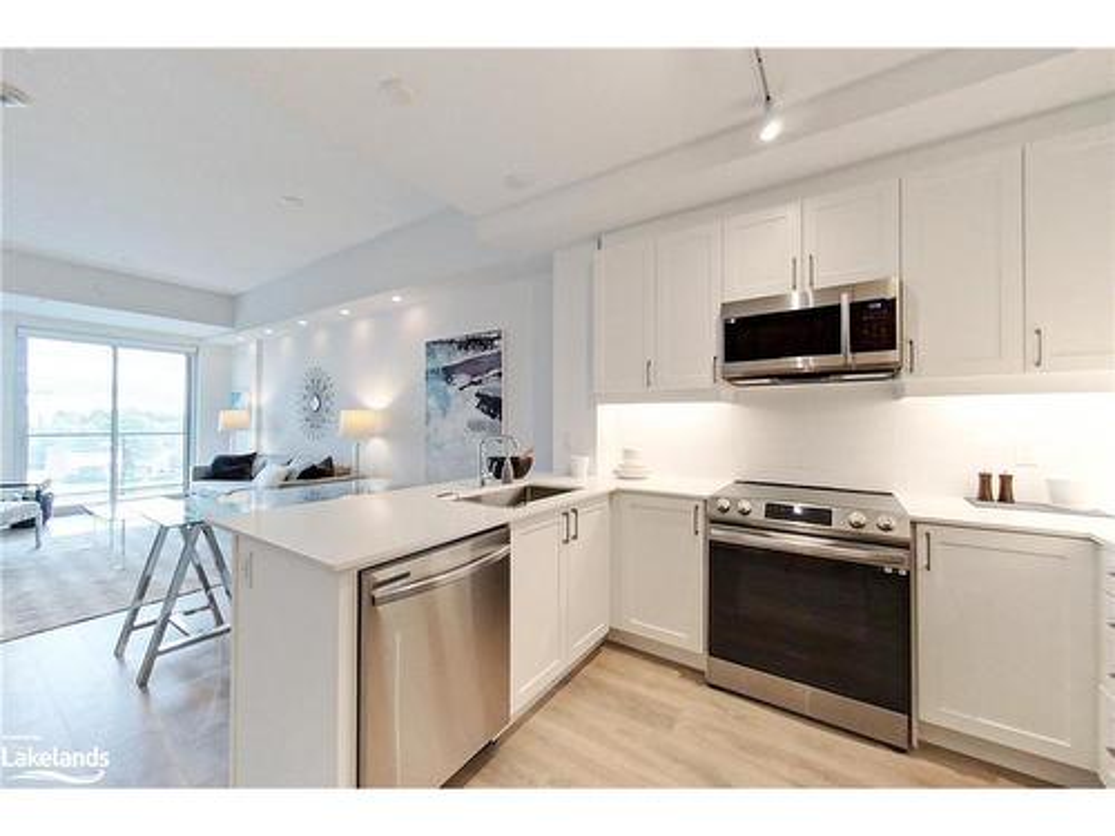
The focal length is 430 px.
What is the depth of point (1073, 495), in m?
1.80
